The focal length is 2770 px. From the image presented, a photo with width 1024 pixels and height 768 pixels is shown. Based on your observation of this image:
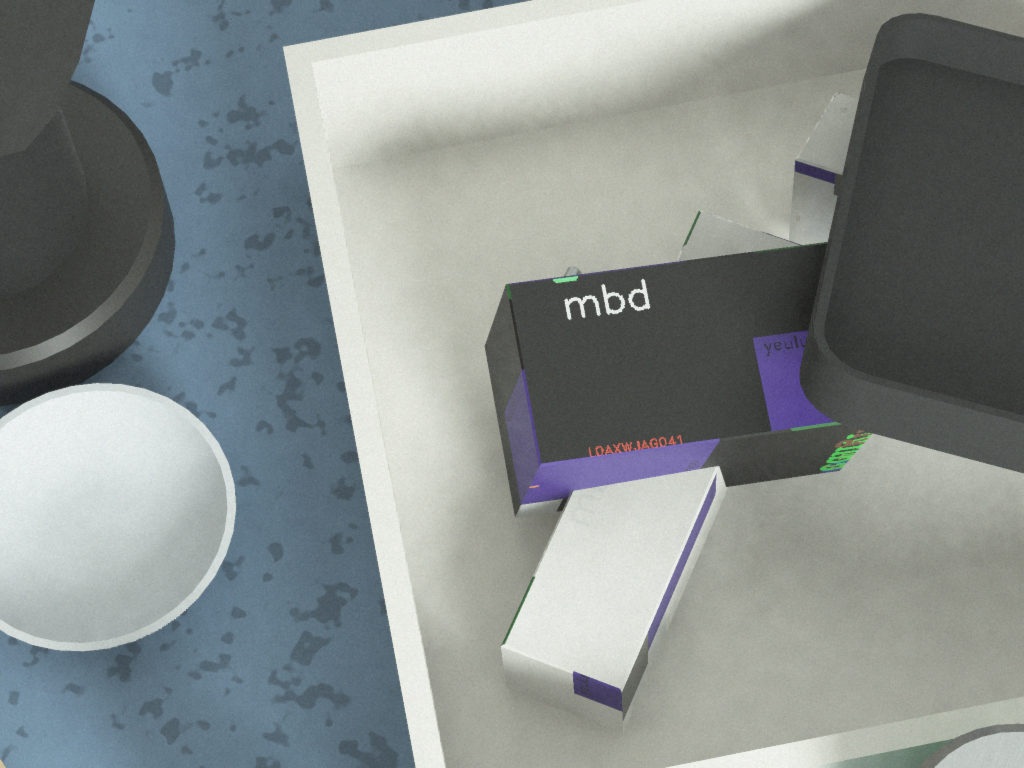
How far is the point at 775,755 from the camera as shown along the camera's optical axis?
33.80 inches

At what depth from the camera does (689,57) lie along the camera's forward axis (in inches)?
40.44

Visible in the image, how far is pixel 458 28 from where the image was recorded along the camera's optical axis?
3.240 feet

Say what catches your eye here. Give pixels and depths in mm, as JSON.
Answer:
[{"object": "bowl", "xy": [107, 515], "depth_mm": 985}]

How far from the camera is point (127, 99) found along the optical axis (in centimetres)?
107.0

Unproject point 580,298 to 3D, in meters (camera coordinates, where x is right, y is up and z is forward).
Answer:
(0.023, 0.028, 0.913)

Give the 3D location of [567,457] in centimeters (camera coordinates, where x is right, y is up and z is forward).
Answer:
(1.8, -2.4, 89.7)

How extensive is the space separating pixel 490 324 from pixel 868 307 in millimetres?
166

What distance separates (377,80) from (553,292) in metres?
0.135

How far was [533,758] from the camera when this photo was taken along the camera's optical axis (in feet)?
3.076

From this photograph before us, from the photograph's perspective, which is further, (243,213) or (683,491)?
(243,213)

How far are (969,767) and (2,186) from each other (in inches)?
14.76

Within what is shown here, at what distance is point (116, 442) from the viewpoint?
0.992 m

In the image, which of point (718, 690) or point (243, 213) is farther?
point (243, 213)

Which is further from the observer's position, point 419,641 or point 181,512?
point 181,512

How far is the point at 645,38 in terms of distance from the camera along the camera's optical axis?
3.315 feet

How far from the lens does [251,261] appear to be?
40.74 inches

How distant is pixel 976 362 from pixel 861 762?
0.135 m
